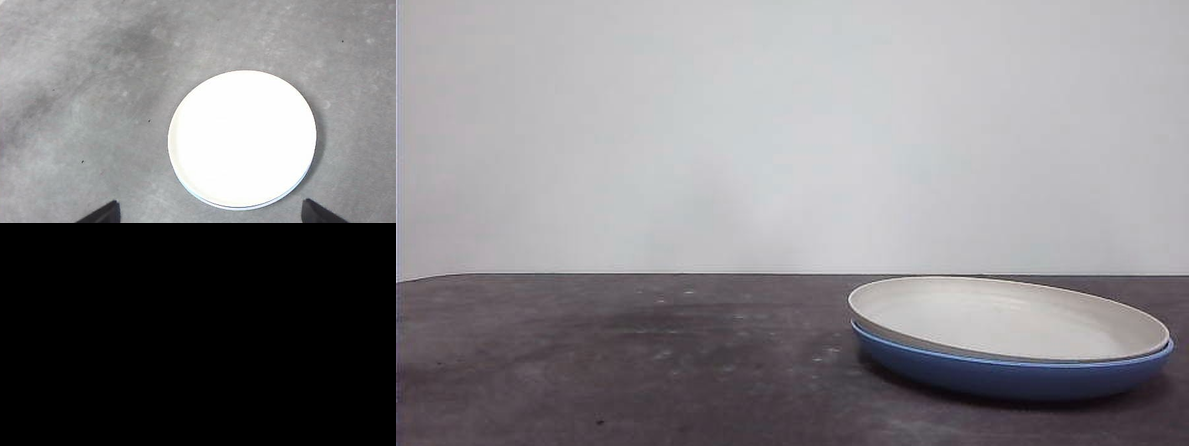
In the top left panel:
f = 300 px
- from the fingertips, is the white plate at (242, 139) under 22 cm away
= No
